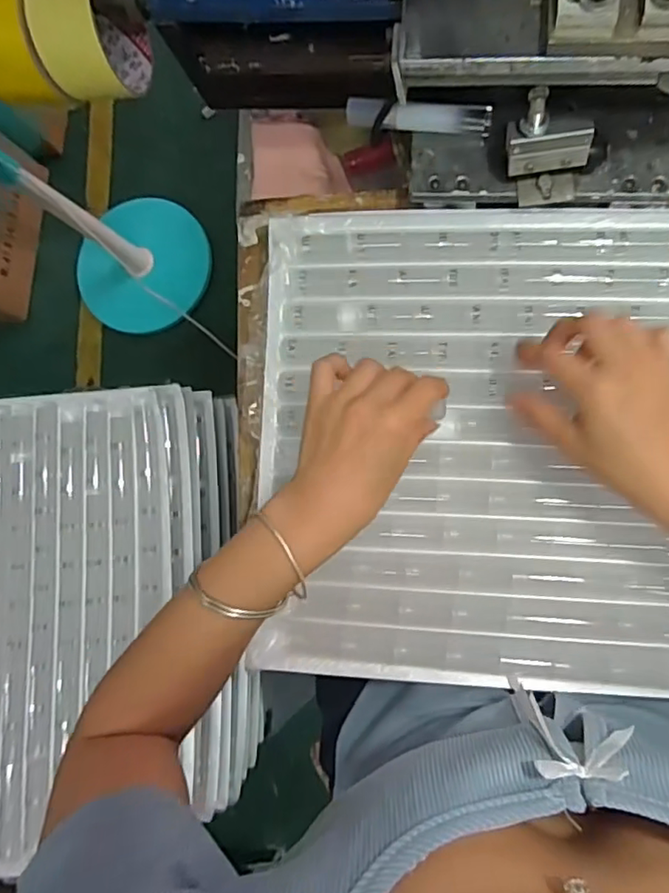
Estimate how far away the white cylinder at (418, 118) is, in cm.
41.9
